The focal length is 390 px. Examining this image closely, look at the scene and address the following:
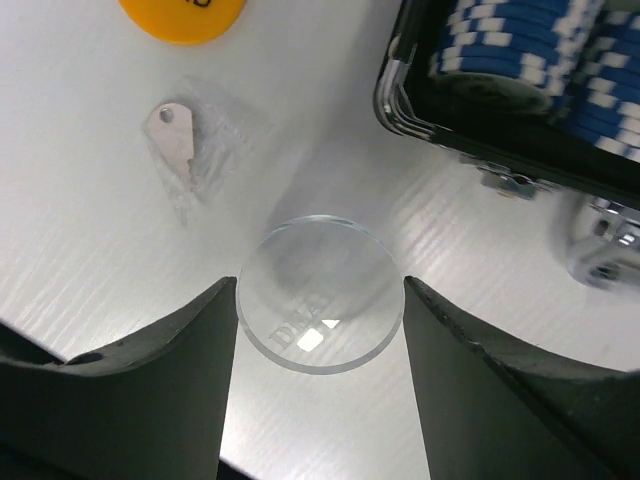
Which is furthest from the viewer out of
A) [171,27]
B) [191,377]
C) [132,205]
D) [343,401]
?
[343,401]

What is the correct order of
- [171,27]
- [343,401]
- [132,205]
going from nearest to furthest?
[171,27], [132,205], [343,401]

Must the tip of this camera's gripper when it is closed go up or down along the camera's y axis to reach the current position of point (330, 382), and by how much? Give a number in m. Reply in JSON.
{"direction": "down", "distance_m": 0.049}

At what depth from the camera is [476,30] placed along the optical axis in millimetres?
103

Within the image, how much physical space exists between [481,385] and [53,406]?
6.9cm

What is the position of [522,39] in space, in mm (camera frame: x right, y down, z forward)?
(51, -52, 99)

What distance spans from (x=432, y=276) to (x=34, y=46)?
177mm

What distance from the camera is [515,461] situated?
0.066 meters

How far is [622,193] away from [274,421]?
17.1cm

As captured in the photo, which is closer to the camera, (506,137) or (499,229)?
(506,137)

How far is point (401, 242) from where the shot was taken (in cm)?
16.3

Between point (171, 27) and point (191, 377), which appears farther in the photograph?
point (171, 27)

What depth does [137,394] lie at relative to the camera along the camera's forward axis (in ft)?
0.213

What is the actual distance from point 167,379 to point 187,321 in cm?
2.3

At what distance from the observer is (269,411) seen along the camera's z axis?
0.619ft

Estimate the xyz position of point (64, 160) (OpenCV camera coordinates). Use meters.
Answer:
(-0.103, -0.032, 0.154)

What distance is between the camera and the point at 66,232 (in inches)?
6.39

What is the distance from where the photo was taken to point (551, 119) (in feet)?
0.381

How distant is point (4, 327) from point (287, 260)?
0.458 ft

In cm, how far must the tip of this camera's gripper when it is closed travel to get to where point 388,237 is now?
3.6

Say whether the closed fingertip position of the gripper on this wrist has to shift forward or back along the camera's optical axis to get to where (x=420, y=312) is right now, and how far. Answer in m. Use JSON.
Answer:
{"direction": "back", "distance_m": 0.029}

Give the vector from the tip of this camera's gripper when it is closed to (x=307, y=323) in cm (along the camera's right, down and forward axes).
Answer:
(-0.5, 1.4, -0.1)

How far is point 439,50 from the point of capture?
0.364ft

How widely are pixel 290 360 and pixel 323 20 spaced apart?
4.98 inches

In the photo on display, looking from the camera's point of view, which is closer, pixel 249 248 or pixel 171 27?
pixel 171 27

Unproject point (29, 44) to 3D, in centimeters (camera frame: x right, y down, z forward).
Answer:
(-10.8, -7.2, 14.1)

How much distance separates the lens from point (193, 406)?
0.301 ft
